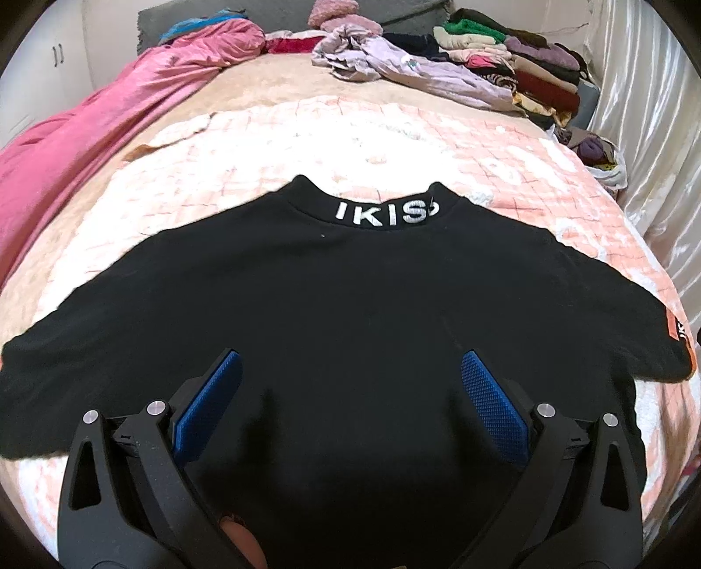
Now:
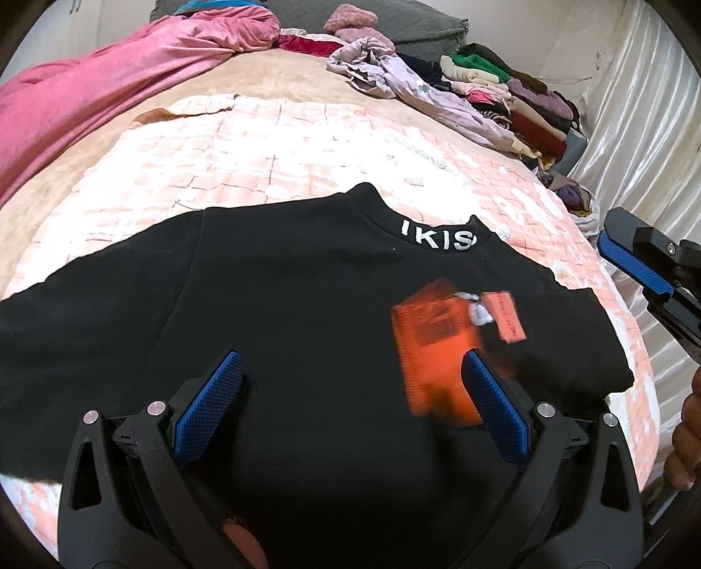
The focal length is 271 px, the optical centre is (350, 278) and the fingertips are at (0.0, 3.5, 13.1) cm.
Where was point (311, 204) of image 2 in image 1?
[242, 209]
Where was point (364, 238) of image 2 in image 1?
[297, 230]
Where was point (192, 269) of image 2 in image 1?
[152, 283]
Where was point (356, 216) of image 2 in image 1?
[288, 210]
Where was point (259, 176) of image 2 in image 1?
[215, 190]
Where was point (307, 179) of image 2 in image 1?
[258, 182]
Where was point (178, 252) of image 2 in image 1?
[141, 271]
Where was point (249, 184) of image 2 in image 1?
[204, 200]
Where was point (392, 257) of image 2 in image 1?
[325, 244]
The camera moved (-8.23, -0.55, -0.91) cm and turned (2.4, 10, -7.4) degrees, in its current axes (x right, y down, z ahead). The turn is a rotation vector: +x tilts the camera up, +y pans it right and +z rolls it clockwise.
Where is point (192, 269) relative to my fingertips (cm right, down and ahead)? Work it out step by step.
In image 1: (152, 283)
Lens distortion: too large to triangulate
Depth ≈ 13.6 cm
Right of the camera ≈ -9.0 cm
Down from the camera ≈ -0.5 cm
Offset = (right, down, depth) - fingertips = (-9.0, -0.5, 13.6) - (0.0, 3.5, 13.1) = (-9.0, -4.0, 0.5) cm
Between the fingers? no
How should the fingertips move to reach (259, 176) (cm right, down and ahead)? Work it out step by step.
In image 1: (215, 190)
Lens distortion: too large to triangulate
Depth ≈ 23.4 cm
Right of the camera ≈ -8.6 cm
Down from the camera ≈ -9.7 cm
Offset = (right, down, depth) - fingertips = (-8.6, -9.7, 23.4) - (0.0, 3.5, 13.1) = (-8.6, -13.2, 10.3) cm
Between the fingers? no
